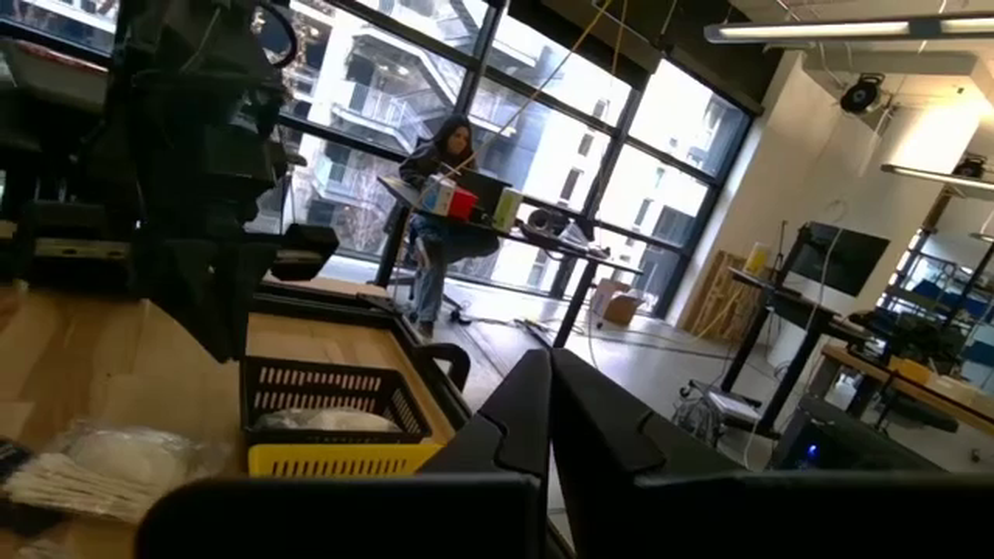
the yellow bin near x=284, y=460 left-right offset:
Left 168 millimeters
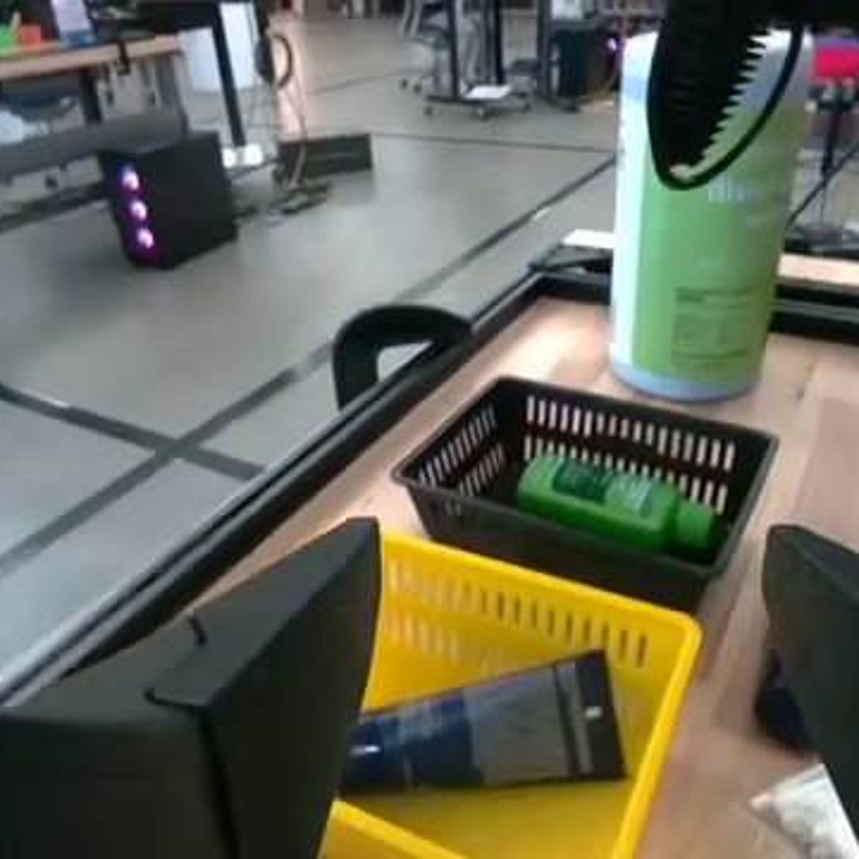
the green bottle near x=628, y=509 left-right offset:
Right 50 millimeters
